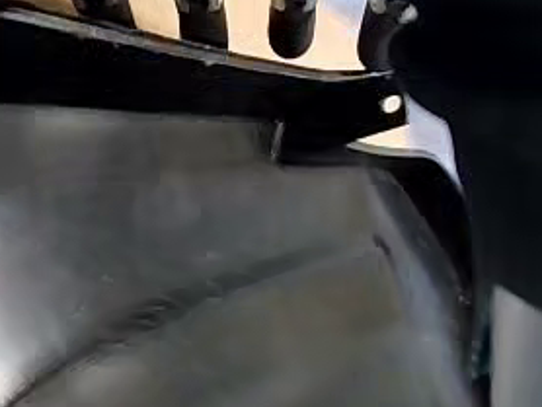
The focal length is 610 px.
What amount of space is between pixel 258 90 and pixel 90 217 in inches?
2.64

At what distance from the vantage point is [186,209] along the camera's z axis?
0.17 m

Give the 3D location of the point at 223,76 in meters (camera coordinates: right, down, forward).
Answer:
(-0.013, -0.035, 0.168)

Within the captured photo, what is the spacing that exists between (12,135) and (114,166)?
2.7cm

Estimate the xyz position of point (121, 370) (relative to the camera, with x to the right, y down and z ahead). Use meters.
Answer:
(-0.034, 0.038, 0.138)

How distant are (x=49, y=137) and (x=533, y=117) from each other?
0.12 meters

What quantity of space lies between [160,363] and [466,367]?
14.1cm

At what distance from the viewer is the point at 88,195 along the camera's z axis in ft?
0.48

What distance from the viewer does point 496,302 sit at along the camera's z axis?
2.80 inches

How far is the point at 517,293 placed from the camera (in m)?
0.07

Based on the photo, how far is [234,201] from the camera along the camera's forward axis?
7.32 inches

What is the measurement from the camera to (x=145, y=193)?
0.16m

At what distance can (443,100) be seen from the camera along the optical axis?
6.3cm

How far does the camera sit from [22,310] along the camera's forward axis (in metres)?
0.13

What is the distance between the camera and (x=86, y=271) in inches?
5.51

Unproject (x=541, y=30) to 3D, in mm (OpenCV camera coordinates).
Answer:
(23, -15, 54)
